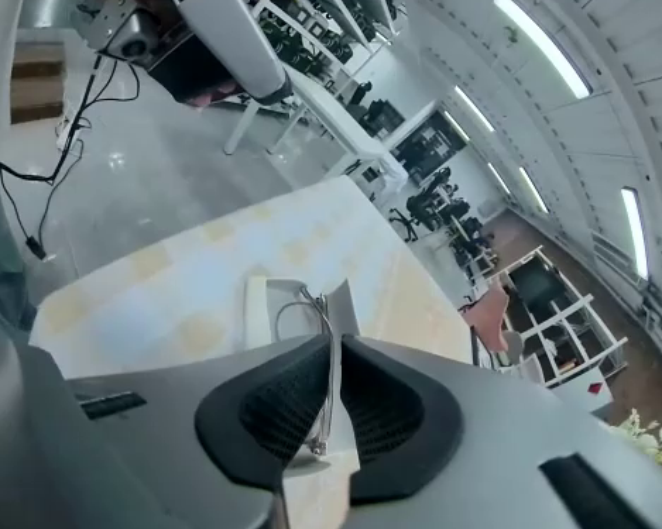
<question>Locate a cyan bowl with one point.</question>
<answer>I'd need a view that shows the cyan bowl, and this one doesn't.</answer>
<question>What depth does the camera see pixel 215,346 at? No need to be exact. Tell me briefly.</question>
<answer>Along the camera's viewing axis, pixel 215,346 is 0.15 m out.</answer>
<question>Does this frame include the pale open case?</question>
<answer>yes</answer>
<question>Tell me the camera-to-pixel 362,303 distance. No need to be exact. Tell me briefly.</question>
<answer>Pixel 362,303 is at a depth of 0.30 m.</answer>
